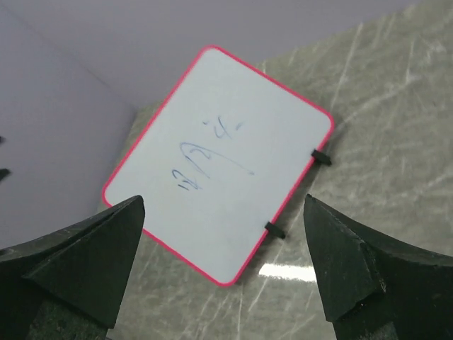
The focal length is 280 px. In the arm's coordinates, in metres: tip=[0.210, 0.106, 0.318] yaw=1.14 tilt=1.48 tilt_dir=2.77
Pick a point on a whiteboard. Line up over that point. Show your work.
Whiteboard: pixel (221, 159)
Going straight down, the gripper lands at: (363, 292)
Gap right in the picture ~ -0.159 m
Gap up in the picture ~ 0.214 m
Picture right, in the arm's axes = (cos(yaw), sin(yaw)) = (cos(1.14), sin(1.14)) = (0.418, 0.909)
Picture up, in the arm's axes = (-sin(yaw), cos(yaw)) = (-0.909, 0.418)
Move = gap right * picture right + gap up * picture up = -0.159 * (0.418, 0.909) + 0.214 * (-0.909, 0.418) = (-0.261, -0.055) m
Goal = tip + move = (0.210, 0.106) + (-0.261, -0.055) = (-0.051, 0.051) m
Length of the move = sqrt((-0.261)**2 + (-0.055)**2) = 0.267 m
Lined up already (within 0.02 m)? 0.267 >= 0.02, so no
